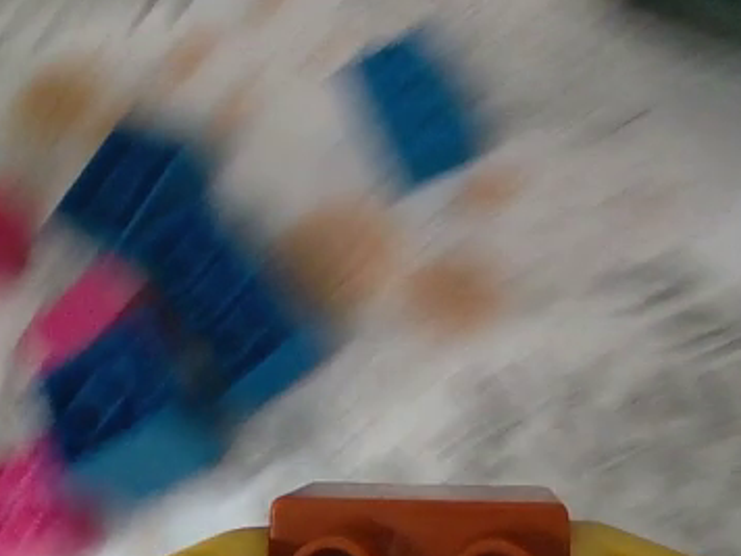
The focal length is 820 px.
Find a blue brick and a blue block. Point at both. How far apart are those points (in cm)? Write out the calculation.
Blue brick: at (140, 169), depth ≈ 26.7 cm
Blue block: at (419, 105), depth ≈ 25.9 cm
Gap in the image plane ≈ 9.4 cm
Depth gap = 26.7 - 25.9 = 0.8 cm
Straight-line distance = √(gap in the image plane² + depth gap²) = √(9.4² + 0.8²) = 9.4 cm
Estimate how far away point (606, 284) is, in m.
0.238
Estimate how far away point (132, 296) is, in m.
0.232
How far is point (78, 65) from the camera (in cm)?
33.0
